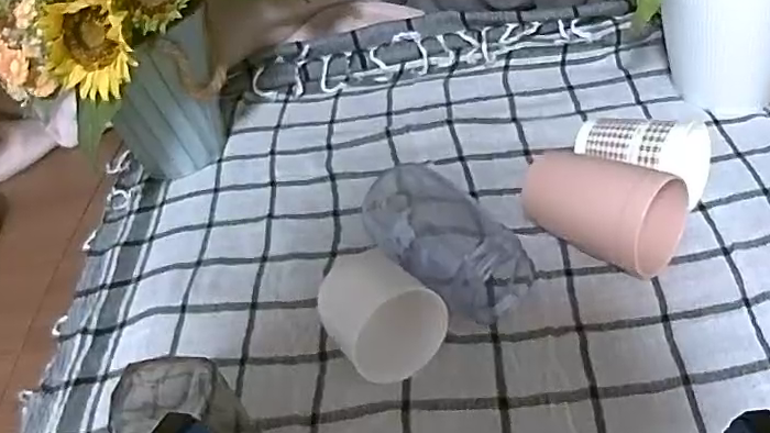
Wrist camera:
Operator: Sweeping across the picture rightward, which of the frosted white cup at [386, 321] or the pink cup at [624, 212] gets touched first?
Robot: the frosted white cup
Operator: Which way would a fan aimed from the frosted white cup at [386, 321] at the pink cup at [624, 212] push the air, left or right as seen by the camera?
Robot: right
Operator: Is the white plant pot at [728, 19] lost if only the right half of the frame is kept?
Robot: no
Operator: Of two statements, 'the white plant pot at [728, 19] is left of the centre' and 'the white plant pot at [728, 19] is right of the centre', which is true, the first or the second?
Robot: the second
Operator: Going from the bottom of the image toward the top, which do you get to later: the frosted white cup at [386, 321] or the pink cup at [624, 212]?
Robot: the pink cup
